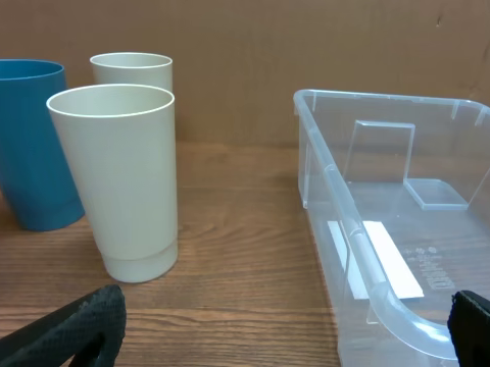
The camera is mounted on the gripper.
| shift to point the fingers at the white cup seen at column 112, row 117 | 0.12 m to the left, then 0.01 m up |
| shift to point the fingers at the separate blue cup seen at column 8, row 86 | 0.24 m to the left, then 0.02 m up |
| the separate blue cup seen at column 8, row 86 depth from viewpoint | 0.28 m |
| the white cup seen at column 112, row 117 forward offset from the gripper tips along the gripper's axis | 0.15 m |
